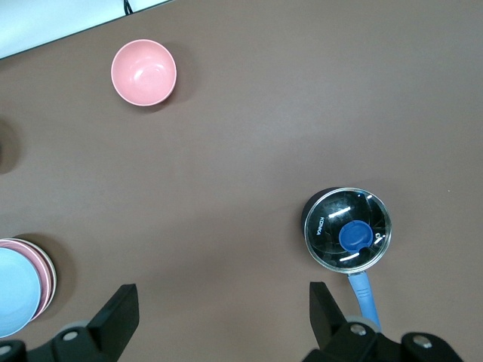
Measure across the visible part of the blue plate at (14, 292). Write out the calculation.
Real span ≈ 15.6 cm
Edges: (20, 254), (20, 329)
Span in the image = 329 − 254 = 75 px
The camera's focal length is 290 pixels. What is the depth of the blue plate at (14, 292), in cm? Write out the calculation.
Depth = focal length × real span / span in the image = 290 × 15.6 / 75 = 60.3 cm
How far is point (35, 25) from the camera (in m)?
0.63
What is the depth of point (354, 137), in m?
0.64
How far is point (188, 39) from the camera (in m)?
0.64
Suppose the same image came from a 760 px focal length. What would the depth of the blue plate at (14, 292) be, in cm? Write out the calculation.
Depth = focal length × real span / span in the image = 760 × 15.6 / 75 = 158.1 cm
